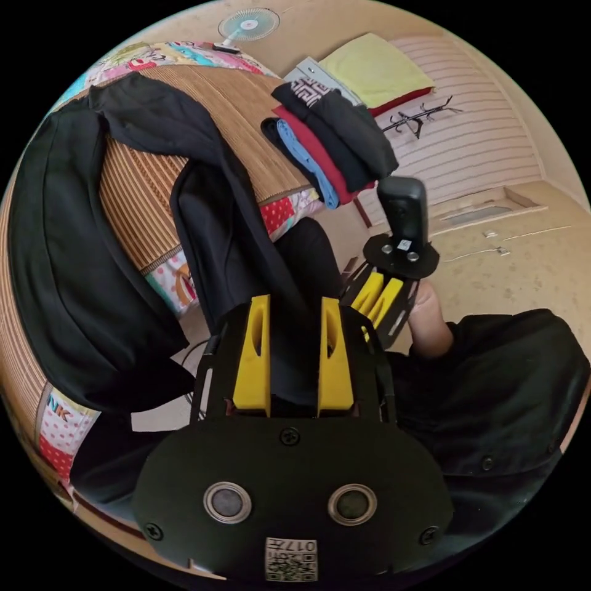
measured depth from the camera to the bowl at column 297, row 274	no bowl in view
